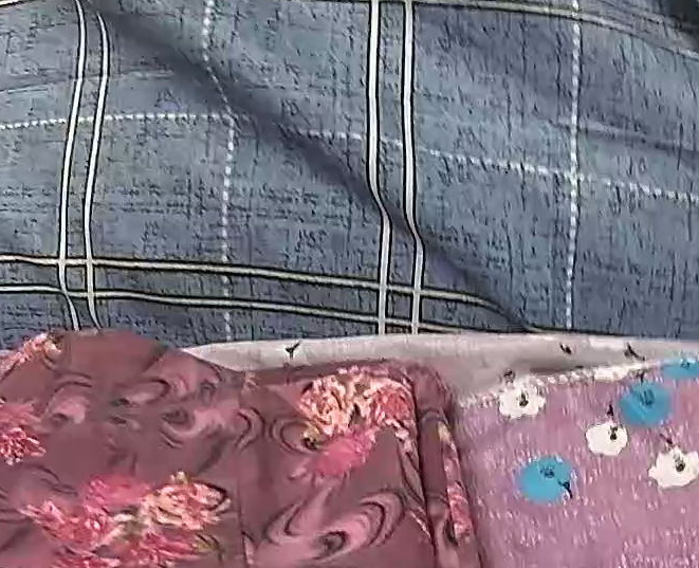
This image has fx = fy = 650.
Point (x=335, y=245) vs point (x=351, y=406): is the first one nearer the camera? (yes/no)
No.

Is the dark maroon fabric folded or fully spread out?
Folded

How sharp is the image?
Somewhat soft and grainy

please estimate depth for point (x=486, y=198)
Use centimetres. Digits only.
26.1

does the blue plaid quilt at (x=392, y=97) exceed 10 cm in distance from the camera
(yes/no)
Yes.

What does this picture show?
Two patterned pieces of cloth, one maroon with flowers and one purple with blue and white blossoms, lie next to a blue fabric with white and dotted lines.

